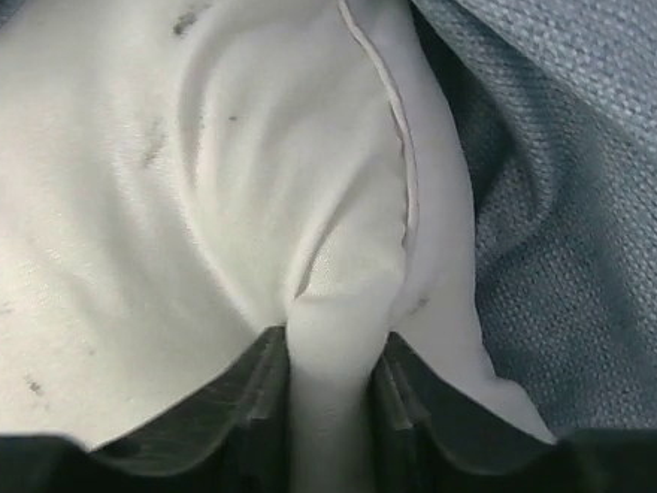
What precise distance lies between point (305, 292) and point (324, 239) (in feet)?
0.041

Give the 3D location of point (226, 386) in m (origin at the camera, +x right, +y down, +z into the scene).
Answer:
(-0.017, 0.024, 0.100)

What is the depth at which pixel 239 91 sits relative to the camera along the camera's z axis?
142 millimetres

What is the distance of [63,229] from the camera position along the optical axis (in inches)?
6.44

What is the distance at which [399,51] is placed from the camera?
0.146 metres

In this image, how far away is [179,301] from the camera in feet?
0.510

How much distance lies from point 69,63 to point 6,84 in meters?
0.024

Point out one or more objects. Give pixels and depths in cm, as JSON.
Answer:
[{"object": "pillow", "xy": [129, 200], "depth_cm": 15.8}]

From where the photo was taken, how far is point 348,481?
112mm

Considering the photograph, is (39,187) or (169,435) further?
(39,187)

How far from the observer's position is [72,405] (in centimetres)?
15.9

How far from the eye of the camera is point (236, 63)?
0.143m

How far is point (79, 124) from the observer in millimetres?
163

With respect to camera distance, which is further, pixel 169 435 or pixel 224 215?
pixel 224 215

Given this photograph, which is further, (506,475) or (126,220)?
(126,220)

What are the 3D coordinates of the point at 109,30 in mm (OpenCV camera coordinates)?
(-59, -58, 158)

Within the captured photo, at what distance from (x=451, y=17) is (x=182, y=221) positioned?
0.278 ft
